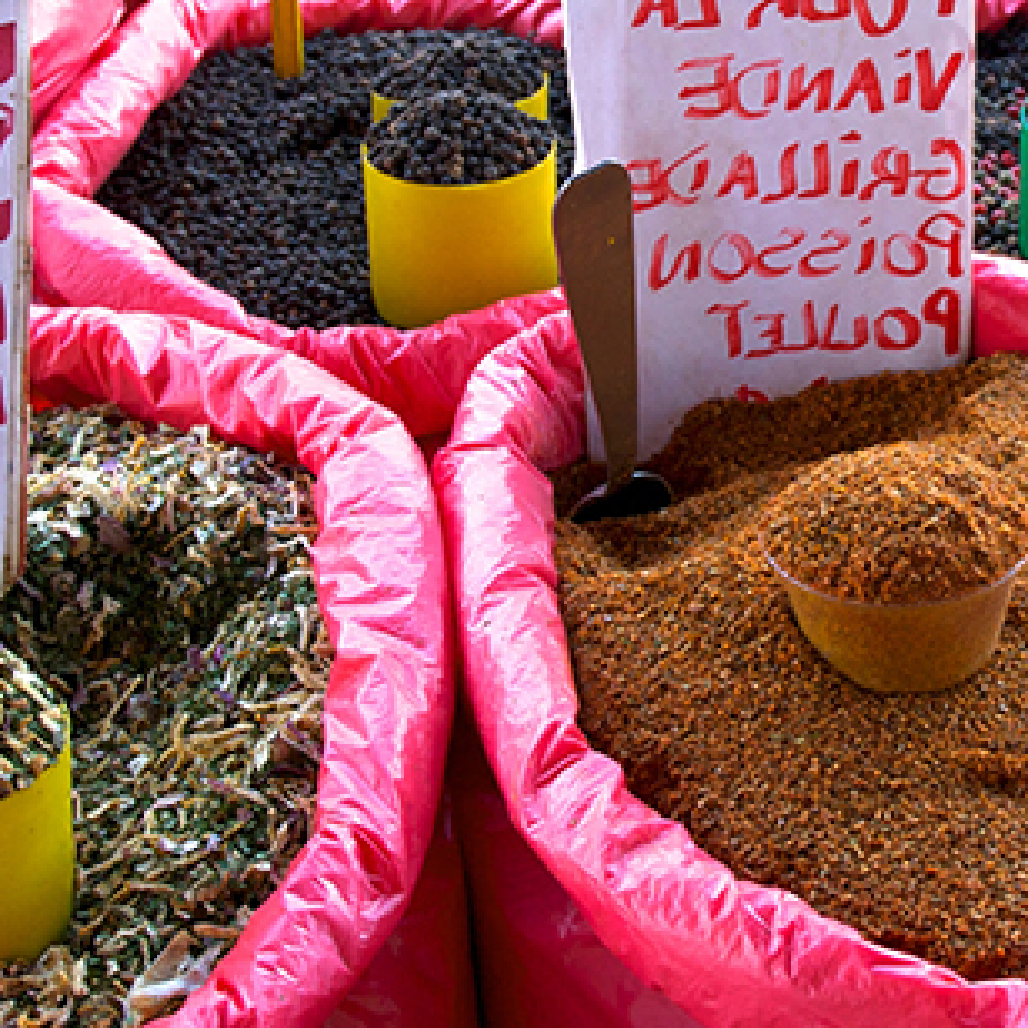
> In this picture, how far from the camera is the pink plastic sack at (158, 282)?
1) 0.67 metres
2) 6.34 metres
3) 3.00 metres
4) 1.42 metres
4)
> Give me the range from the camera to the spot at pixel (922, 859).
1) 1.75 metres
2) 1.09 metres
2)
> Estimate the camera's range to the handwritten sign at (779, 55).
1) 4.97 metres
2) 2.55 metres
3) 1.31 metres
3)
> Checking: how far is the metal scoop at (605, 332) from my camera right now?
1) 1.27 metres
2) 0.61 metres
1)
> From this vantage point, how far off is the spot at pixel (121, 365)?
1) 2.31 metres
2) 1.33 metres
2)
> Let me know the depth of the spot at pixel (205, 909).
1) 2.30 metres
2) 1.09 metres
2)
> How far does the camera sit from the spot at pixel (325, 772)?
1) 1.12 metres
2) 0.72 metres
1)
